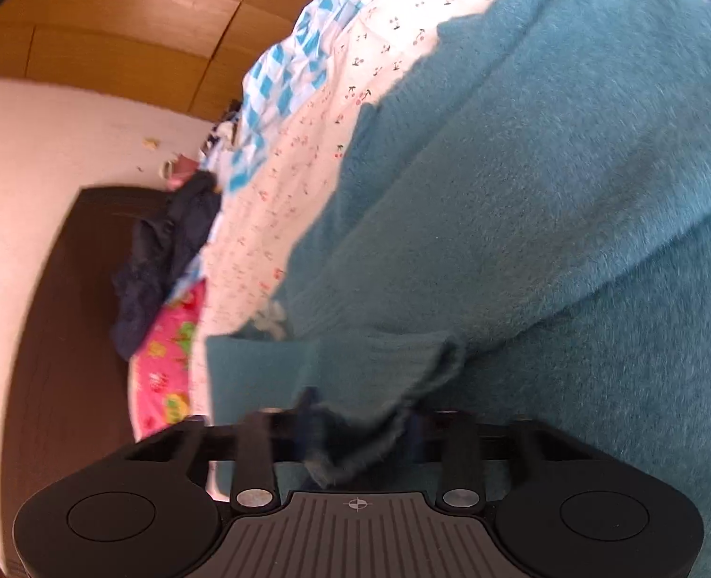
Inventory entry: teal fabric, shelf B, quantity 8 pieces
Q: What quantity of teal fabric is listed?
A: 8 pieces
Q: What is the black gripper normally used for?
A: It is used for grasping and holding objects.
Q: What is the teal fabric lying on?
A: A white cloth with a small print
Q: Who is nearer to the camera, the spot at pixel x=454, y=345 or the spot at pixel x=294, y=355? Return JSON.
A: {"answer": "spot at pixel x=454, y=345"}
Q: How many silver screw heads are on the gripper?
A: There are two silver screw heads on the gripper.
